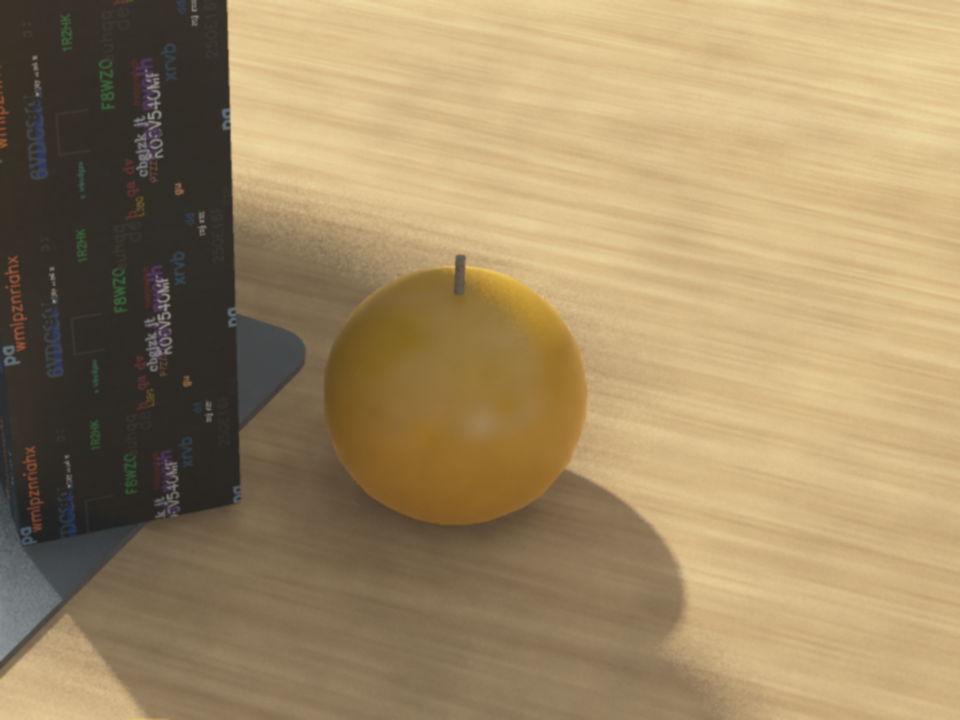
Between point column 321, row 364 and point column 199, row 352, the nearer to the camera turns out to be point column 199, row 352.
Between point column 334, row 262 and point column 477, row 329, the nearer to the camera turns out to be point column 477, row 329.
Between point column 240, row 0 and point column 223, row 428, the nearer to the camera turns out to be point column 223, row 428.
Point column 521, row 87 appears at a camera distance of 30.5in.
Going straight from point column 334, row 262 to point column 240, row 0 covers 7.0in.
The Euclidean distance from point column 199, row 352 to point column 321, row 364 measures 3.5in.
